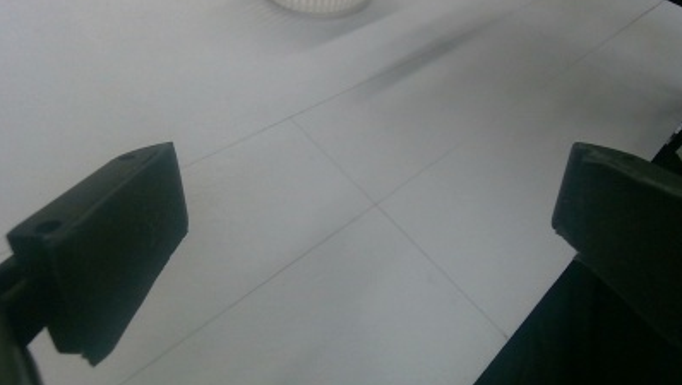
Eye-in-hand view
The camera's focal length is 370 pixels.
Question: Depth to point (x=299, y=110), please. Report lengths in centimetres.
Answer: The camera is 27.9 centimetres from point (x=299, y=110).

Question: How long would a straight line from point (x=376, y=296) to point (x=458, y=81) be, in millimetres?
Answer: That's roughly 215 millimetres.

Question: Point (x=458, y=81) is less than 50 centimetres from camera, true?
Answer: yes

